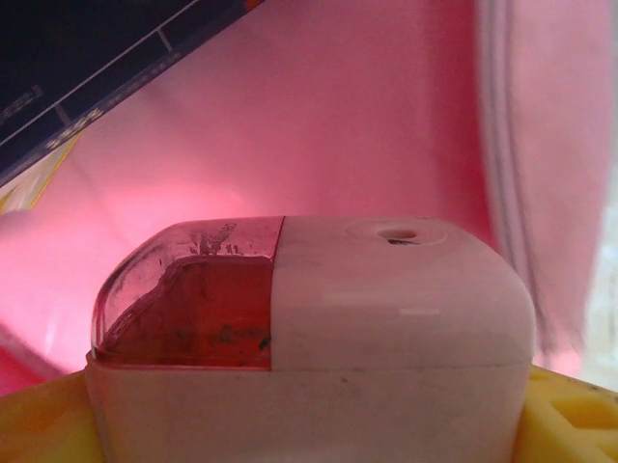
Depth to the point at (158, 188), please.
About 18.0 centimeters.
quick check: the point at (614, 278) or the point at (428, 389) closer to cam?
The point at (428, 389).
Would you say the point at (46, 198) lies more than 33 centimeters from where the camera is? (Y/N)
N.
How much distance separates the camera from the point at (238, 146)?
About 17.0 centimeters.
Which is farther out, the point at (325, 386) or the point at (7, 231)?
The point at (7, 231).
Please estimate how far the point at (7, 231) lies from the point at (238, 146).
About 13.1 centimeters.
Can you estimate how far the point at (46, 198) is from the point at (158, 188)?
About 6.0 centimeters.
